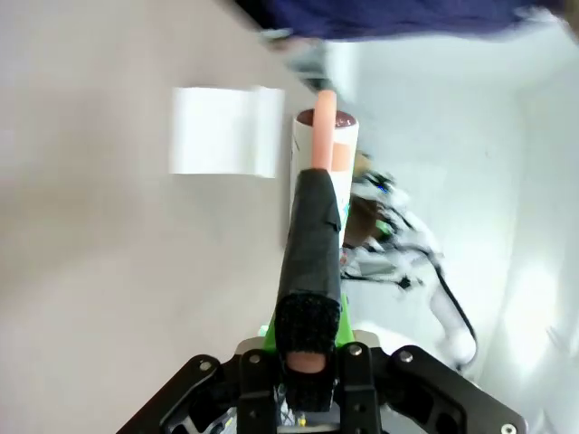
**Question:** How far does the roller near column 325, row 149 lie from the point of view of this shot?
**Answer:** about 15.4 centimeters

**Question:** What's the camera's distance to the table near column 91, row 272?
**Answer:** about 25.5 centimeters

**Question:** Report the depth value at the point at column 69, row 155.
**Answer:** about 21.6 centimeters

